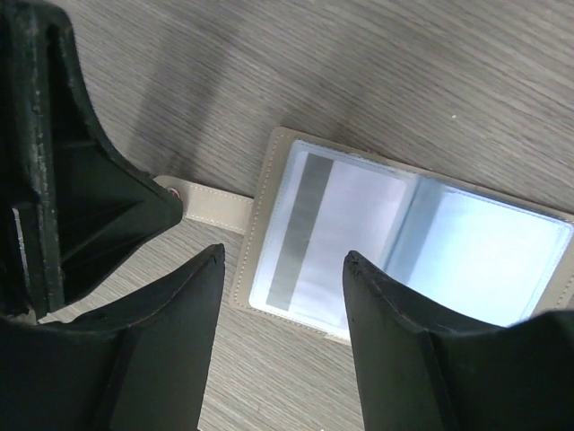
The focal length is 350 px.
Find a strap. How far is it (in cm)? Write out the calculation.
Pixel: (210, 206)
Edge pixels: (196, 220), (206, 186)
Size in the image = √((206 − 196)² + (220 − 186)²) = 35 px
True size ≈ 2.1 cm
Distance from the camera = focal length × true size / size in the image = 350 × 2.1 / 35 = 21.0 cm
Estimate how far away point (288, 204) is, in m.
0.19
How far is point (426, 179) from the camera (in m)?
0.17
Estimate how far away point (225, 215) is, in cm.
19.7
